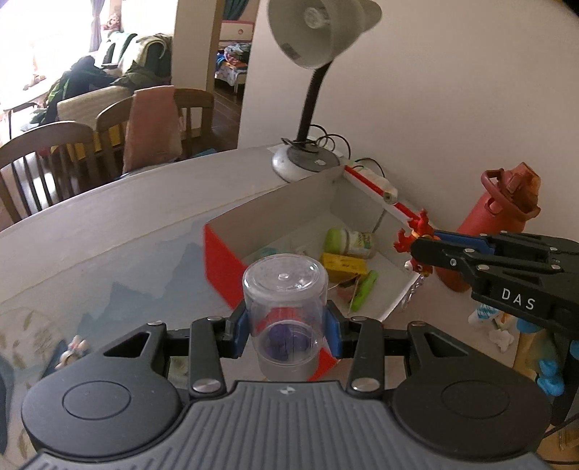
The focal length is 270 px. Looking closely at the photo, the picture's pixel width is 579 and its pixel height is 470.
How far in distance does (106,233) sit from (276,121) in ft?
2.429

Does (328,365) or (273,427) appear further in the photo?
(328,365)

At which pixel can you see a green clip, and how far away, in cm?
(365, 289), 38.3 cm

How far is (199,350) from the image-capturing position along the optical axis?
77 millimetres

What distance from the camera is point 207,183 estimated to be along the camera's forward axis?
1.644ft

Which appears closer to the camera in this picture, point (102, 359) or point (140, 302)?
point (102, 359)

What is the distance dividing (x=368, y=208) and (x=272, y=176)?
0.220 m

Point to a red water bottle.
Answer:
(495, 217)

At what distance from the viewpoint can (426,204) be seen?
0.621 metres

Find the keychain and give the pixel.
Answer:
(416,235)

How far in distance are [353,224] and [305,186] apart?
0.428 ft

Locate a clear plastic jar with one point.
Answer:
[285, 300]

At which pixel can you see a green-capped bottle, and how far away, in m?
(349,243), 0.405 m

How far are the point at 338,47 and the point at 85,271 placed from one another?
46.5cm

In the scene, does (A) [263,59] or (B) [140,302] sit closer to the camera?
(B) [140,302]

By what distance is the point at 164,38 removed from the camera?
51.30 inches

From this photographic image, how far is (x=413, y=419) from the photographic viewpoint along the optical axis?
0.148 feet

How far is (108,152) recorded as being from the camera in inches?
28.56

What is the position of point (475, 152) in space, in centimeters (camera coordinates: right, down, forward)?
(41.5, -19.7, 47.0)

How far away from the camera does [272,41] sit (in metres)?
0.763

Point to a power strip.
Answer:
[376, 181]

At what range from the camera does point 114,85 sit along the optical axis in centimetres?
123.3

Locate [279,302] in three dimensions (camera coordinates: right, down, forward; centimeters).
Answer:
(-0.3, 2.5, 11.0)
